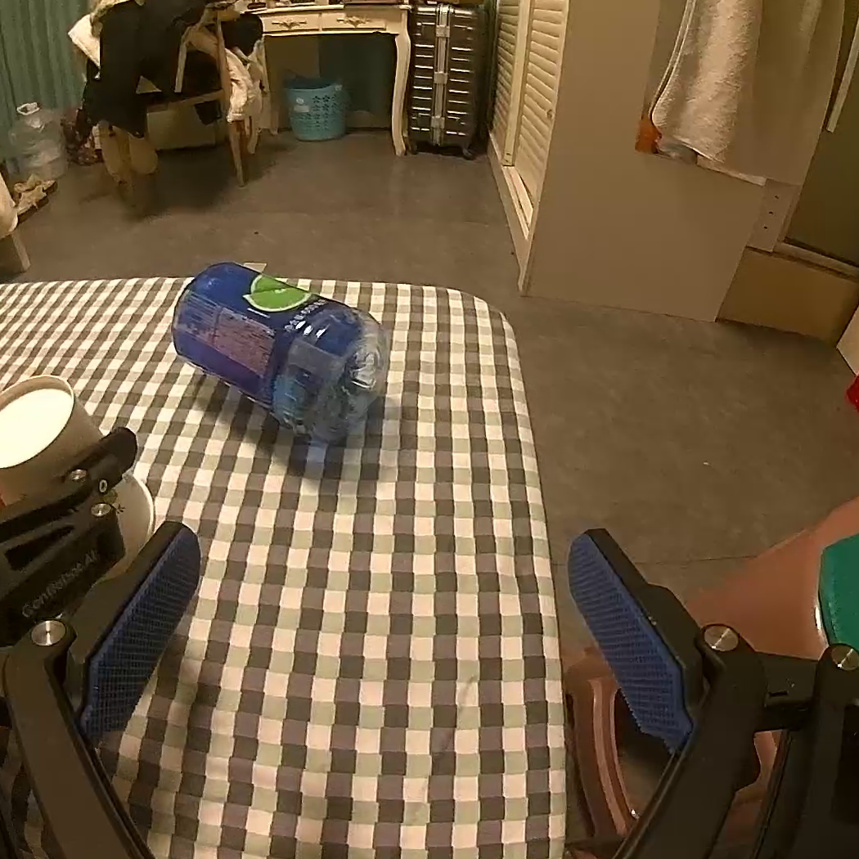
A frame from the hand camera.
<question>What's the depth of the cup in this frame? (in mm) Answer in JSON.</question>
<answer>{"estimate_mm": 167}</answer>
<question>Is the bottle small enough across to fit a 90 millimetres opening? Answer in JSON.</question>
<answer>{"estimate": true}</answer>
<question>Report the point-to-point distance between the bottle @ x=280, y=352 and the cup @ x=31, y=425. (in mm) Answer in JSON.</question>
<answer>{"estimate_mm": 118}</answer>
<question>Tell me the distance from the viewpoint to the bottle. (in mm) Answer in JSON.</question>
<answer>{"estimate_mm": 231}</answer>
